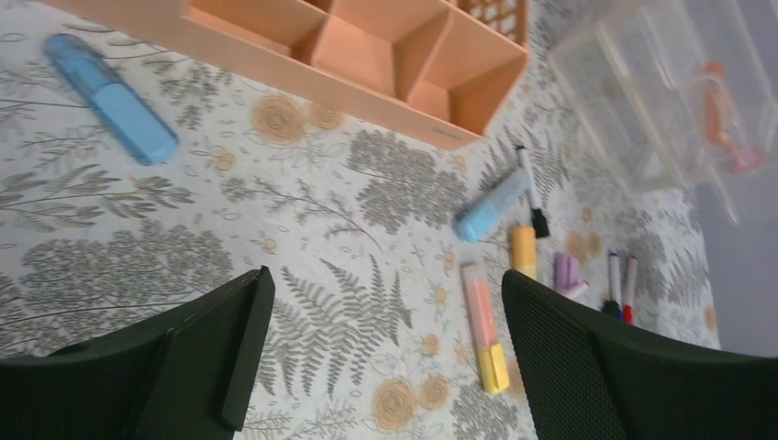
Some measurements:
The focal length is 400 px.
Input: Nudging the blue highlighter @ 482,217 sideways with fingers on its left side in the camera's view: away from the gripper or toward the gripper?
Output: Away from the gripper
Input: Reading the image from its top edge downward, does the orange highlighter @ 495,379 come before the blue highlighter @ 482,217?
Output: No
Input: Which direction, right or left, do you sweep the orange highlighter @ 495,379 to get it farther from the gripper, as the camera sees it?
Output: Right
